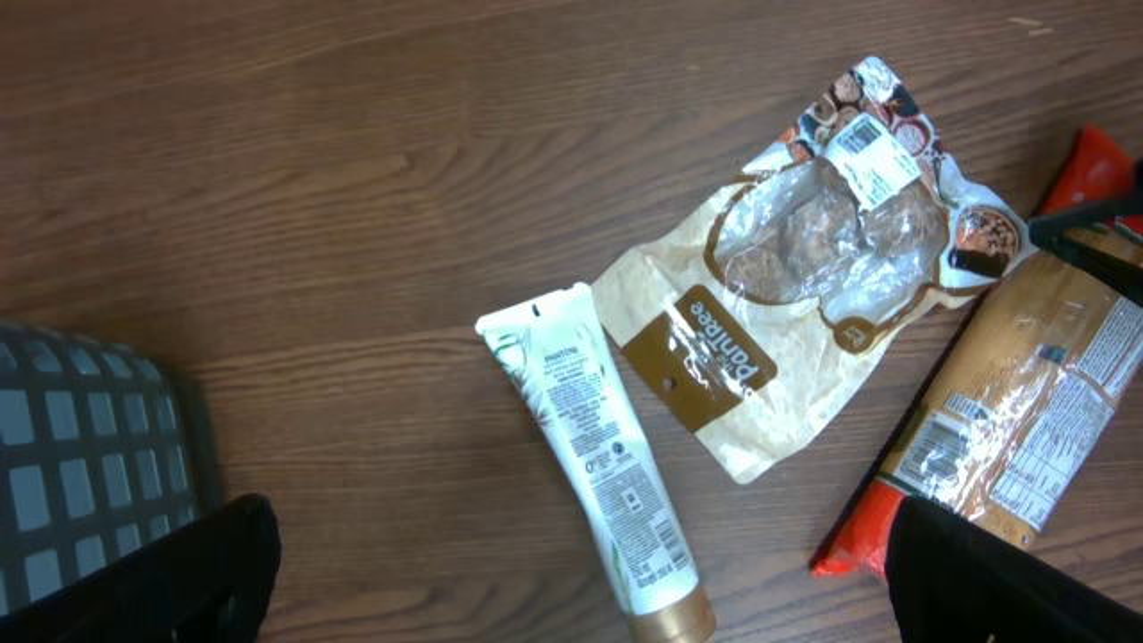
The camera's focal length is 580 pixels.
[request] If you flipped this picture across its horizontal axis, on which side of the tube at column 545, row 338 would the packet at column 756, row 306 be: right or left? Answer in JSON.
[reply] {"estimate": "right"}
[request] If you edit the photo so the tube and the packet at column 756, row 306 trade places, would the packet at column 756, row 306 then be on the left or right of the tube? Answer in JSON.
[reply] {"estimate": "left"}
